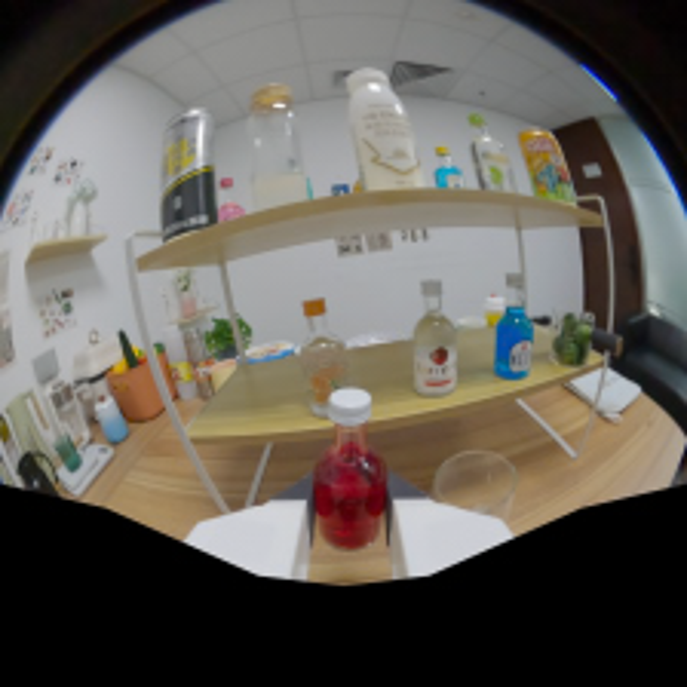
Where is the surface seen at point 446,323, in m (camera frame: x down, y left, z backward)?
(-0.018, -0.084, -0.208)

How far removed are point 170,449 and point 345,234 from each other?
0.526m

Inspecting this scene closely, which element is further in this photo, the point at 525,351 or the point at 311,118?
the point at 311,118

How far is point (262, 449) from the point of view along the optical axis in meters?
0.436

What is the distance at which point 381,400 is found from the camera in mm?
235

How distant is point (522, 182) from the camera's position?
1.697 meters

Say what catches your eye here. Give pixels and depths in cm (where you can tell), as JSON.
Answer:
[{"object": "orange pot", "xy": [139, 391], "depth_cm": 53.4}, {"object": "empty clear glass", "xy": [479, 483]}, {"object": "tall white bottle", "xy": [381, 130], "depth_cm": 15.3}, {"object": "red label", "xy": [437, 354], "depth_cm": 20.8}, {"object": "orange-capped clear bottle", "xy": [320, 363]}, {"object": "blue bottle", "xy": [513, 341], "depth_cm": 20.8}]

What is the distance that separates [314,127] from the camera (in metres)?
1.600

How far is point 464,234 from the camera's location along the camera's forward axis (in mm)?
1866

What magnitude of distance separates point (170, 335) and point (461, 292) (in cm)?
202.5

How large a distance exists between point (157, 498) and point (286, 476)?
0.234 m

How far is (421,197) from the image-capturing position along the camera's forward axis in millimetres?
157

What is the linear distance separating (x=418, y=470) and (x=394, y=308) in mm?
1779

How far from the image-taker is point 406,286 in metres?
1.984

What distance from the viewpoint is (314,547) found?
0.776 feet

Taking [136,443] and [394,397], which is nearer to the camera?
[394,397]

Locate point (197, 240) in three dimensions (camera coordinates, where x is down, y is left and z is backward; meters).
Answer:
(-0.076, 0.106, -0.164)

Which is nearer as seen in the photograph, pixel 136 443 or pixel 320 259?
pixel 136 443
